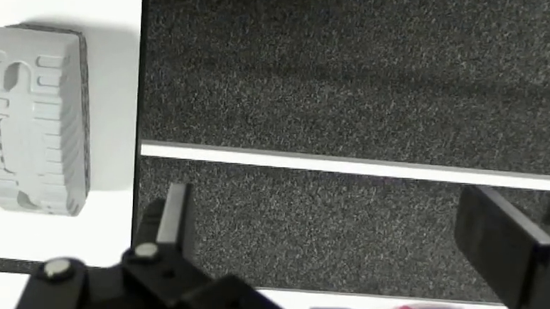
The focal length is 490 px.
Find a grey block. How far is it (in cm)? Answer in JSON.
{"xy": [30, 81], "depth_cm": 30.4}
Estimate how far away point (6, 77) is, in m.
0.300
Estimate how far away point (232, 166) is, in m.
1.247
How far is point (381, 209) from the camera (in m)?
1.312
